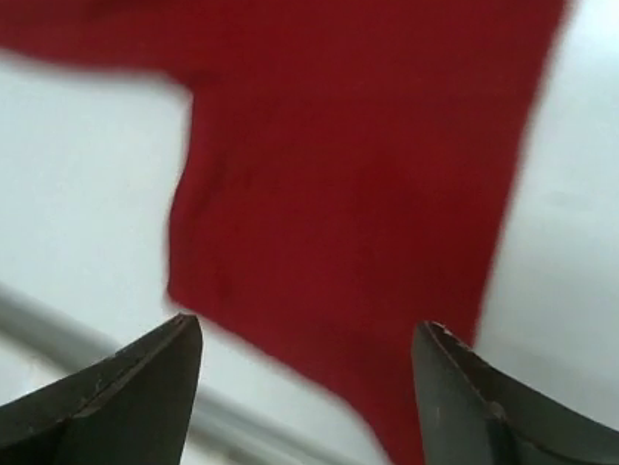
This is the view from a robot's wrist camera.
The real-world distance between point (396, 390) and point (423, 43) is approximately 0.15 meters.
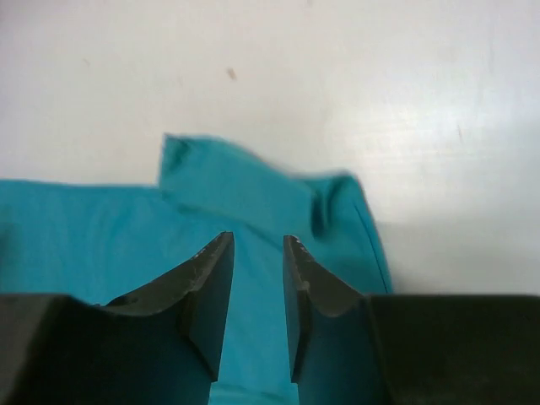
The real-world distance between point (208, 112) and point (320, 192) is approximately 0.12 meters.
